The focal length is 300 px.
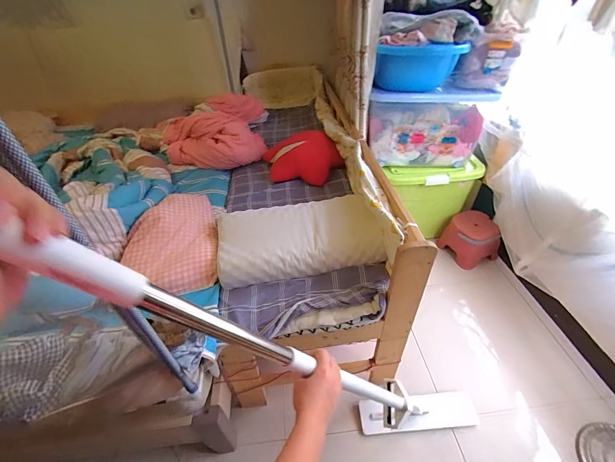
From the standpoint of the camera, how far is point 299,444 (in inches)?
14.90

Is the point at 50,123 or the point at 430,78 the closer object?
the point at 430,78

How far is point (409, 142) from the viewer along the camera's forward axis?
1511mm

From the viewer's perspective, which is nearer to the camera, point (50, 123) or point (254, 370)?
point (254, 370)

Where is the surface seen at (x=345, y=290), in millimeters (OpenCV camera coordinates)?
(114, 182, 914)

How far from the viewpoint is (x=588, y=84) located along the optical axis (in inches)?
54.07

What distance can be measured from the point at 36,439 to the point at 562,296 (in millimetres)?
1868

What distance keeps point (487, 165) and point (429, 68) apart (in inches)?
24.84

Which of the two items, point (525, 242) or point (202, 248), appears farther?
point (525, 242)

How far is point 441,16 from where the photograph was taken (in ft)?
3.894

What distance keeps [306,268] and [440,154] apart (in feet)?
3.393

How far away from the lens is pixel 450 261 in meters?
1.812

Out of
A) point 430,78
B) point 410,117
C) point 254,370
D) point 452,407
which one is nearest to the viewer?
point 254,370

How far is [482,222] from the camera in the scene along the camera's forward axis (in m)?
1.629

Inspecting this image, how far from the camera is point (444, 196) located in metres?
1.625

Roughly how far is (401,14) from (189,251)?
4.286ft

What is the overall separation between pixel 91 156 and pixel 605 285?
2.210m

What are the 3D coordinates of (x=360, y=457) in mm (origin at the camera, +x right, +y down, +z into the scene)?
(188, 798, 1061)

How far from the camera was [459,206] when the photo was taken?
5.493 ft

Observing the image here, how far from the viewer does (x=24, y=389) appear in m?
0.598

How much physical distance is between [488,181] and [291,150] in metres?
1.032

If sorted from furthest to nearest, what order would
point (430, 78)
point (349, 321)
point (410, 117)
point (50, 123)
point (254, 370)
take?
point (50, 123) → point (410, 117) → point (430, 78) → point (254, 370) → point (349, 321)

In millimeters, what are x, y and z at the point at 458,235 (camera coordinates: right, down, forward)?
(857, 24, 1707)
